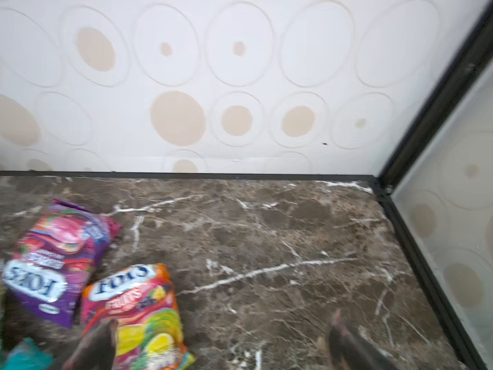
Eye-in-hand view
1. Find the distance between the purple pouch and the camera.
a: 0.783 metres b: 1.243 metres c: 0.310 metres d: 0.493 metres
c: 0.310 metres
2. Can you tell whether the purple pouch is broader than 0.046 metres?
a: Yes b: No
a: Yes
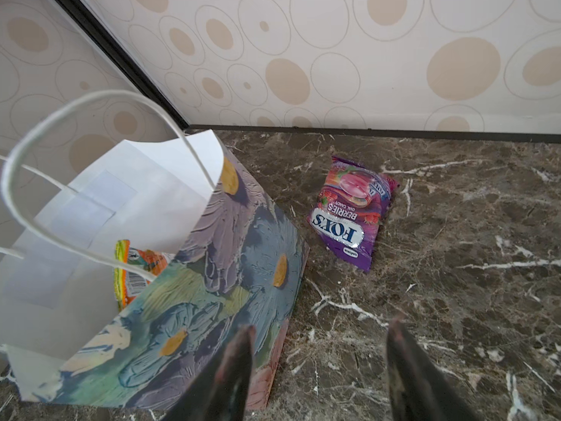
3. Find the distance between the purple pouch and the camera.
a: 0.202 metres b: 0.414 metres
b: 0.414 metres
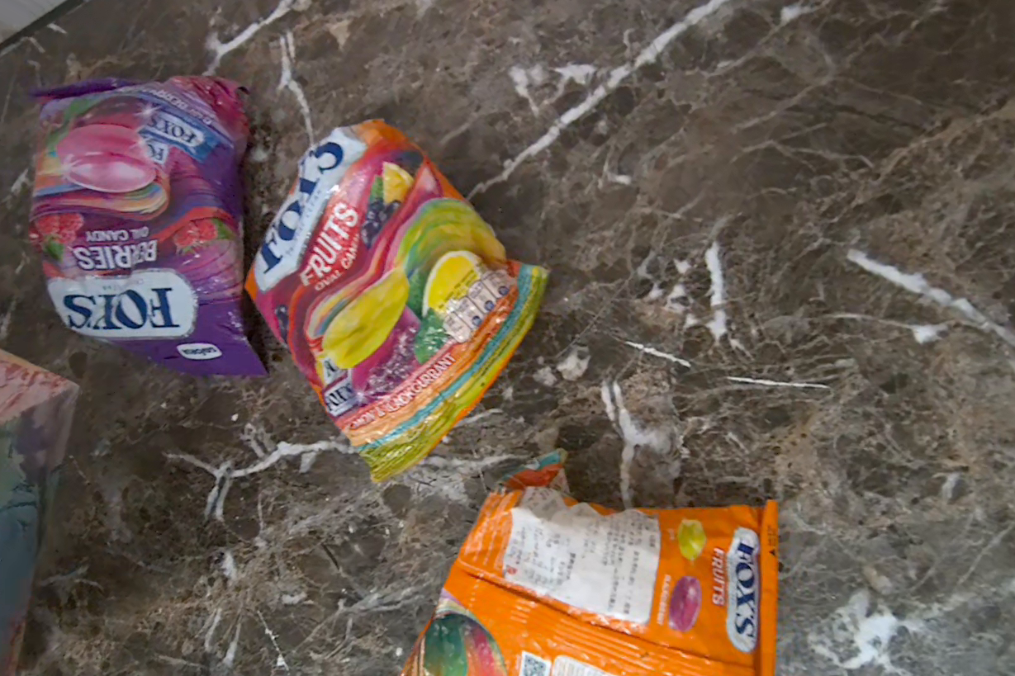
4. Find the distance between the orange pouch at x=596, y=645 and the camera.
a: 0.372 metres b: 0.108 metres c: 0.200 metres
c: 0.200 metres
